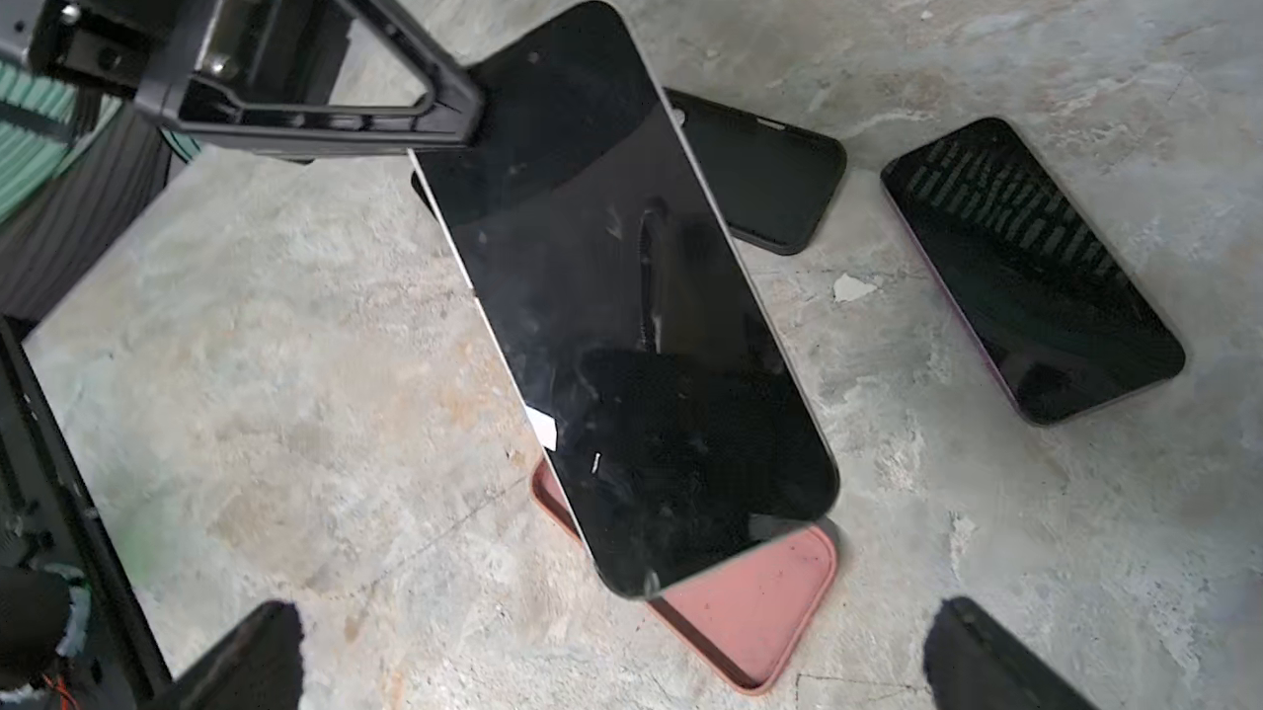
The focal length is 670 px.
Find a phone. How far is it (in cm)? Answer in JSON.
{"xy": [1059, 317], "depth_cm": 30.8}
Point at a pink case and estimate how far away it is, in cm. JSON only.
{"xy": [743, 613], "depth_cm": 30.5}
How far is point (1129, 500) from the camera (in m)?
0.28
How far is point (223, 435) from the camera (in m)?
0.46
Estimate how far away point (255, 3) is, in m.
0.18
